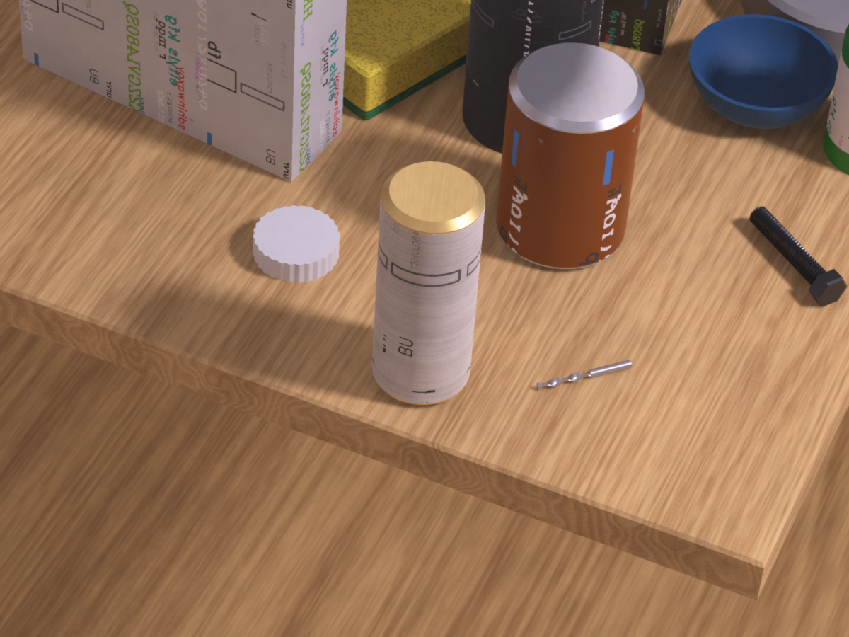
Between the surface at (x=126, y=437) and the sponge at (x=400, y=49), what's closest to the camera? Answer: The sponge at (x=400, y=49) sits closer.
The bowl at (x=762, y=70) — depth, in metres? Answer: Its depth is about 1.69 m.
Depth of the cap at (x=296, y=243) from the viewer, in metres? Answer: It's about 1.55 m away.
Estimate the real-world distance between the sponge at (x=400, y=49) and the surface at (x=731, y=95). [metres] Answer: Somewhere around 0.20 m.
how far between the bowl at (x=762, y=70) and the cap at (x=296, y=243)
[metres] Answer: I get 0.33 m.
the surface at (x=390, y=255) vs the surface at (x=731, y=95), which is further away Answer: The surface at (x=731, y=95) is the farther one.
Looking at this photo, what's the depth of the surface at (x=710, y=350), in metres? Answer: About 1.53 m.
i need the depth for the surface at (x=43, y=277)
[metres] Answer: That's 1.54 m.
